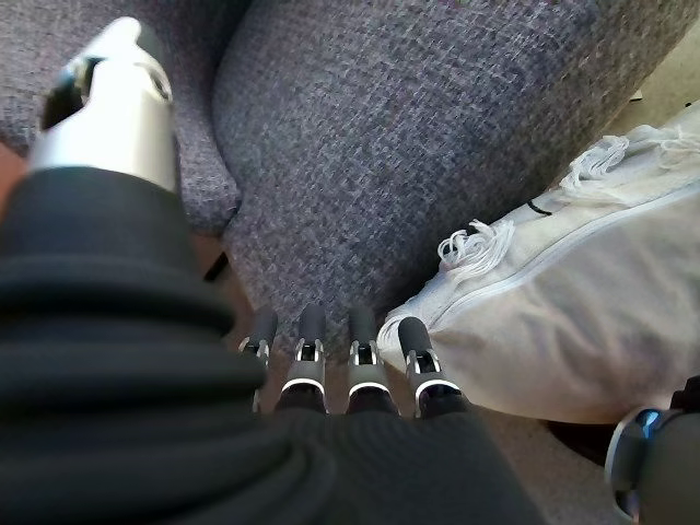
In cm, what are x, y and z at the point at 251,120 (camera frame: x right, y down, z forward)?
(-7.9, -16.3, 36.3)

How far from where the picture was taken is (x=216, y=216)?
33.0cm

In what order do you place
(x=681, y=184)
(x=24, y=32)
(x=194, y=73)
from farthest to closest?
(x=194, y=73) → (x=24, y=32) → (x=681, y=184)

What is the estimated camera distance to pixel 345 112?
263 millimetres

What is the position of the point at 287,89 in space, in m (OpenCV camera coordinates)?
(-0.035, -0.180, 0.329)

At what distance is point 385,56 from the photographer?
0.832 feet

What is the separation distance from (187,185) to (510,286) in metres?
0.287

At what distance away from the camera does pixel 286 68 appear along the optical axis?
343 mm

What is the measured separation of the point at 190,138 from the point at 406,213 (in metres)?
0.261

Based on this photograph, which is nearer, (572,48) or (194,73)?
(572,48)

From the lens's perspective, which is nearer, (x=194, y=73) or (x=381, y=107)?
(x=381, y=107)

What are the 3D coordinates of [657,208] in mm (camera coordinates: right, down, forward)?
(197, -34, 187)

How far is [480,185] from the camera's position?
0.225m

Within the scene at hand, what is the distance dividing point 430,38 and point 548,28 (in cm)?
7.4

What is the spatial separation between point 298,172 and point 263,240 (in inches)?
2.66

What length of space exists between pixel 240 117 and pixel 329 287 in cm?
26.1

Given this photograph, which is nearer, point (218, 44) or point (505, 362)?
point (505, 362)

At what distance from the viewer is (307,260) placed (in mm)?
253

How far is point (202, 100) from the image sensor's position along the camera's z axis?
454 millimetres

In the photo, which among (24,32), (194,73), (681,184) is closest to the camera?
(681,184)

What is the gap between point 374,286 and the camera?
231 mm

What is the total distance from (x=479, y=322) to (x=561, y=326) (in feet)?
0.157

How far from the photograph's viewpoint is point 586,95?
22.6 centimetres
